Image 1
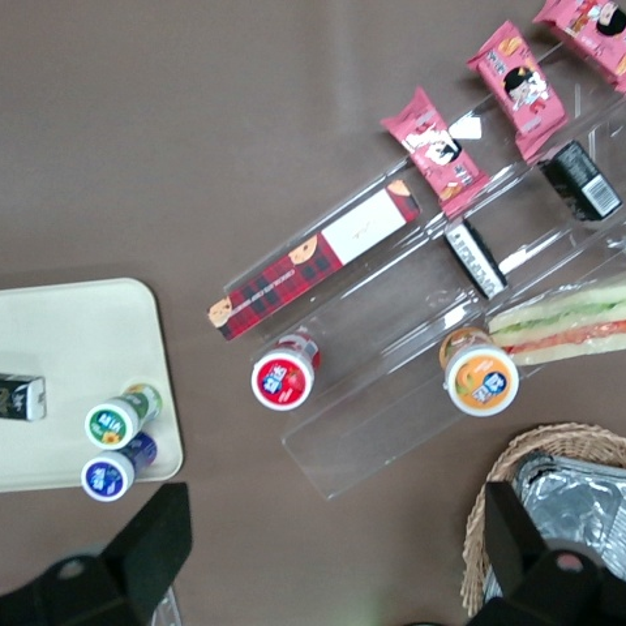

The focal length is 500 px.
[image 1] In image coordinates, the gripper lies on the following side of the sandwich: left.
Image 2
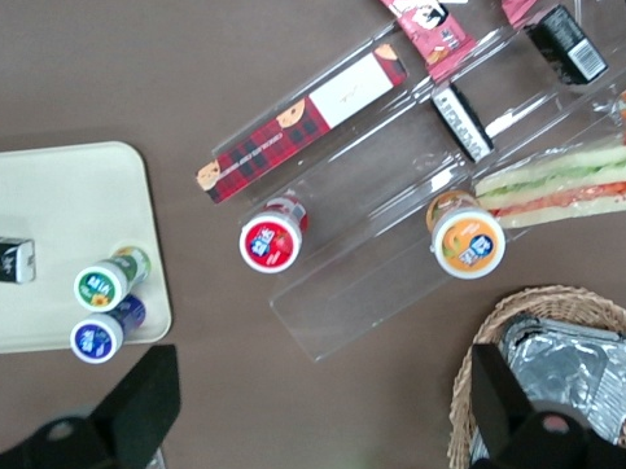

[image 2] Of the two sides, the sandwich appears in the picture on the right.
